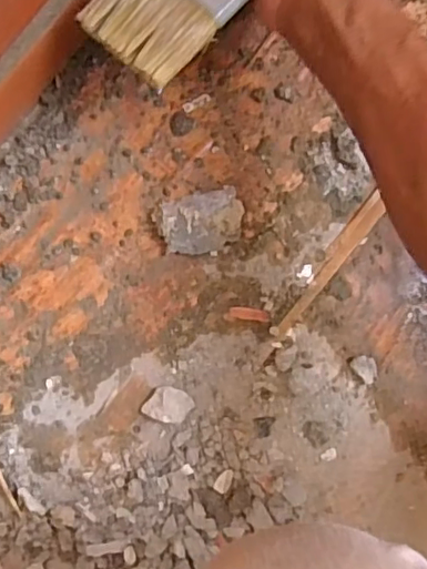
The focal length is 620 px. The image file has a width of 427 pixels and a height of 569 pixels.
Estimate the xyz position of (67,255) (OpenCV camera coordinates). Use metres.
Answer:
(-0.112, -0.021, 0.467)

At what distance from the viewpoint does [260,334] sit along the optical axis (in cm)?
47.2

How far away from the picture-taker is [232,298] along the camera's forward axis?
47.3cm

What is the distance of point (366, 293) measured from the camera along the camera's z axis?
480mm

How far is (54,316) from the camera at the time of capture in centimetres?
46.5

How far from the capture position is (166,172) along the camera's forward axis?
474 mm

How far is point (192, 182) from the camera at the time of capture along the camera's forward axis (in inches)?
18.66

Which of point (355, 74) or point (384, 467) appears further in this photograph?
point (384, 467)

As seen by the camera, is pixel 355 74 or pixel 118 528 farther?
pixel 118 528

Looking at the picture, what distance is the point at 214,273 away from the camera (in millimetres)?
474

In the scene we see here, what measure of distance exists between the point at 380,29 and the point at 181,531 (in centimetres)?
36.0

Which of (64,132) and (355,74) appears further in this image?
(64,132)

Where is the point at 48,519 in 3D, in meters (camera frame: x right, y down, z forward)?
(-0.122, 0.173, 0.448)

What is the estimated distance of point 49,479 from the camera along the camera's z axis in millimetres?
456

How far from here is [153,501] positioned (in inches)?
18.03

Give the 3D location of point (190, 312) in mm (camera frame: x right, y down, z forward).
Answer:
(-19, 22, 472)

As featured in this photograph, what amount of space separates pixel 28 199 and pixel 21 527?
246 millimetres

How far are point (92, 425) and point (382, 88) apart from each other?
306 mm

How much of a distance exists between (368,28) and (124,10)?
0.15m

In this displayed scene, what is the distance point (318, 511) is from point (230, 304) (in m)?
0.17

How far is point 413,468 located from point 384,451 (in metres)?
0.03
